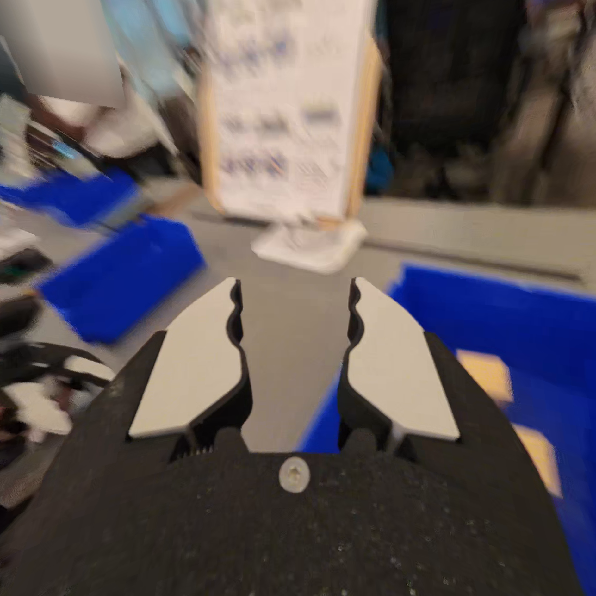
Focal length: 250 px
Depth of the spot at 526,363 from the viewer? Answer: about 29.2 cm
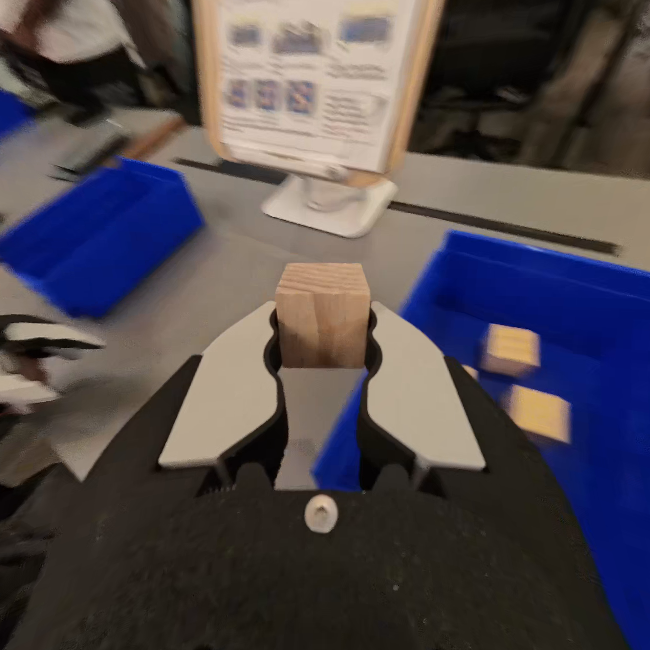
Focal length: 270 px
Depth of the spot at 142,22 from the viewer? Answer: about 192.2 cm
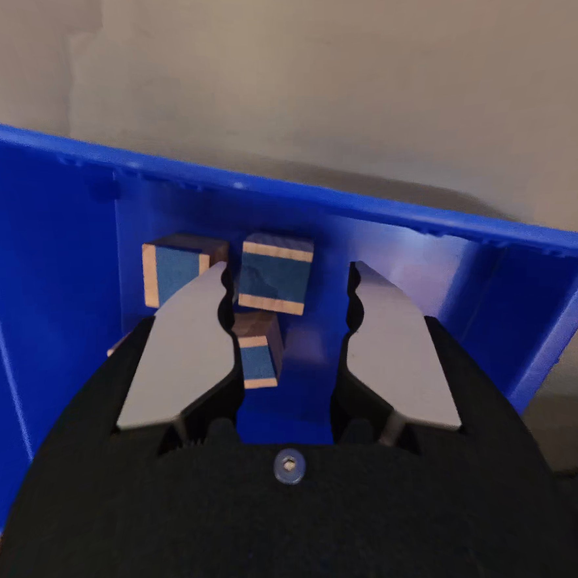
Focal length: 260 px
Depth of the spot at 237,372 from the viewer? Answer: about 7.3 cm
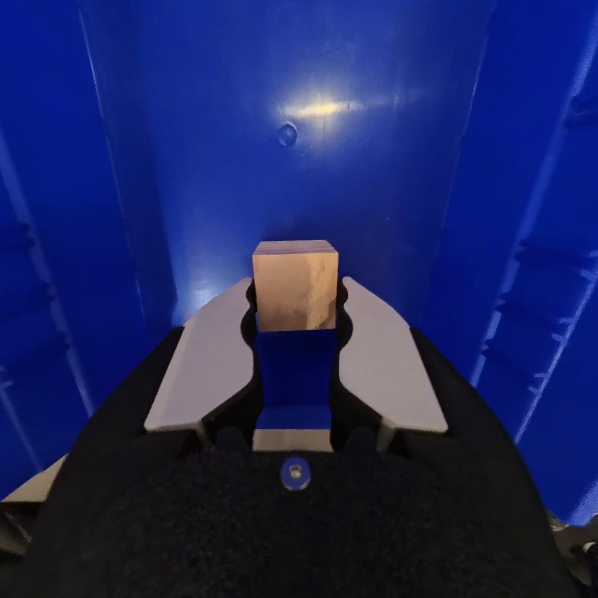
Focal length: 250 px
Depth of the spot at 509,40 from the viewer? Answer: about 10.6 cm
